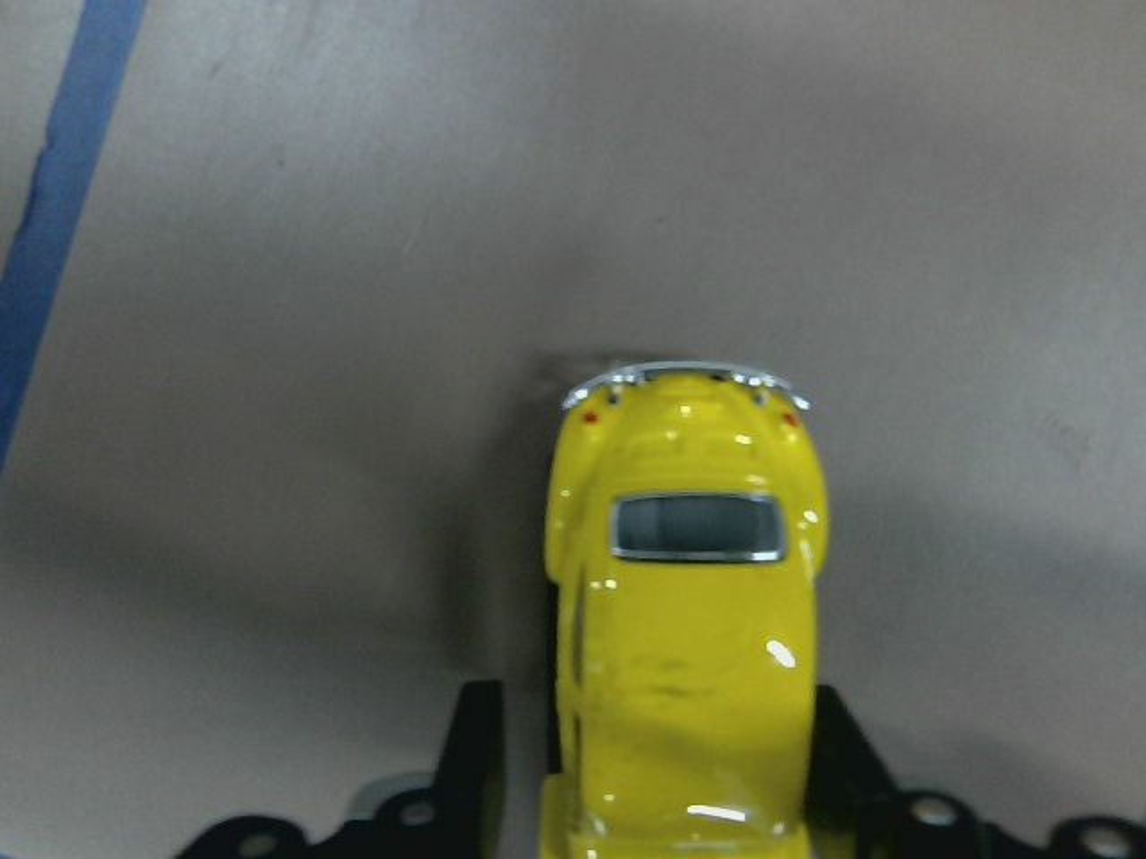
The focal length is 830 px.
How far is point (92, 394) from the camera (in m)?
0.155
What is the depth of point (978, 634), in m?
0.161
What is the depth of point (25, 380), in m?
0.155
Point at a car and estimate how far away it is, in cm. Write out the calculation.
Location: (686, 514)
Endpoints: (558, 609), (814, 612)
Size in pixels = sqrt((814 - 558)^2 + (612 - 609)^2) = 256 px
True size: about 3.8 cm
Distance from the camera = focal length * true size / size in pixels = 830 * 3.8 / 256 = 12.3 cm
